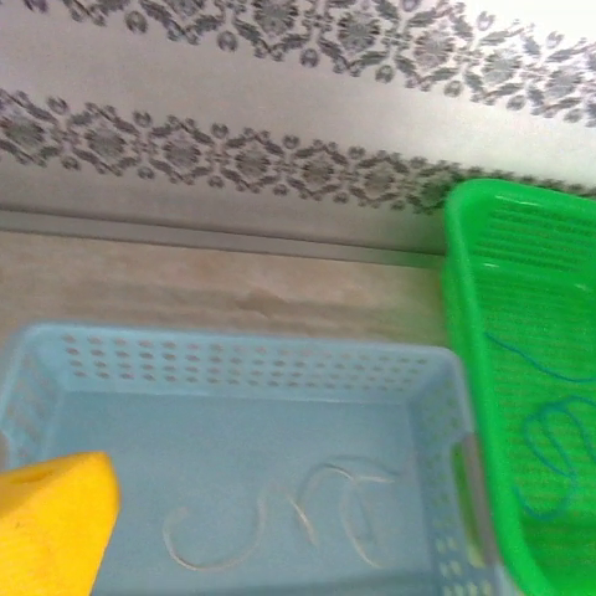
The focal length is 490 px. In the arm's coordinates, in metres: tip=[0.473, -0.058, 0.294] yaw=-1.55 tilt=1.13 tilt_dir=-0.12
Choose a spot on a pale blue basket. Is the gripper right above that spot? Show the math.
Pale blue basket: pixel (206, 419)
Where the gripper would land: below the picture
Offset right in the picture ≈ -0.035 m
Offset up in the picture ≈ 0.122 m
Picture right, in the arm's axes = (cos(yaw), sin(yaw)) = (cos(-1.55), sin(-1.55)) = (0.021, -1.000)
Picture up, in the arm's axes = (-sin(yaw), cos(yaw)) = (1.000, 0.021)
Move = offset right · picture right + offset up · picture up = -0.035 · (0.021, -1.000) + 0.122 · (1.000, 0.021) = (0.121, 0.038) m
New position = tip + move = (0.473, -0.058) + (0.121, 0.038) = (0.594, -0.020) m
Length of the move = √(0.121² + 0.038²) = 0.127 m
Lined up (within 0.02 m)? 0.127 ≥ 0.02, so no
